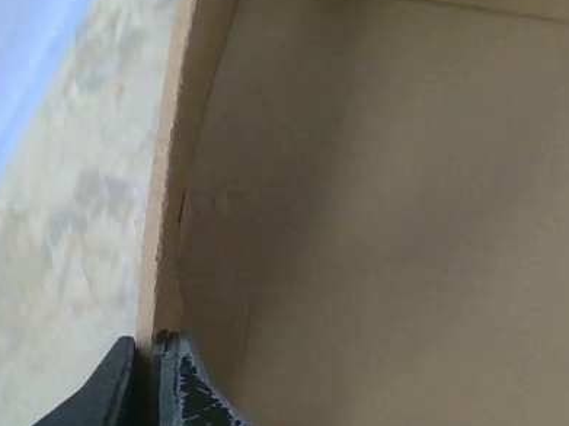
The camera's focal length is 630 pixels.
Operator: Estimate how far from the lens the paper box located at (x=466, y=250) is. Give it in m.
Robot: I'd say 0.214 m.
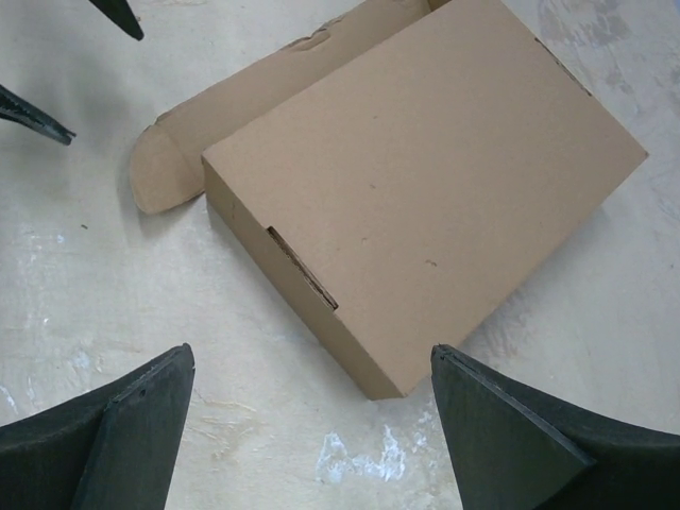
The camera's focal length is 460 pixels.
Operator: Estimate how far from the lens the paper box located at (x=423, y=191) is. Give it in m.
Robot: I'd say 0.289 m.
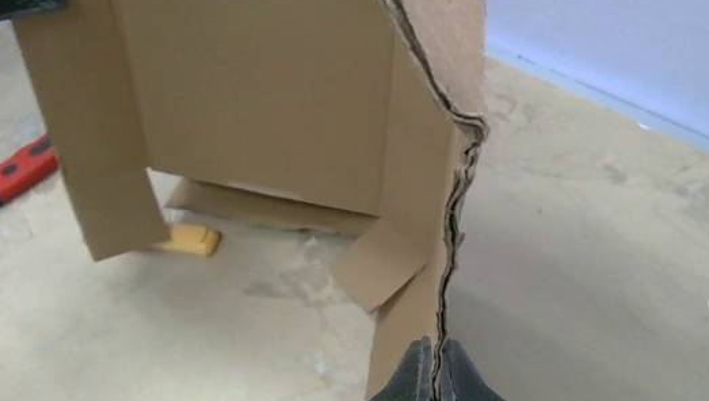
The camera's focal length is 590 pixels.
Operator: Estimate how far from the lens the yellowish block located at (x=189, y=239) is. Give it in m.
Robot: I'd say 0.485 m.
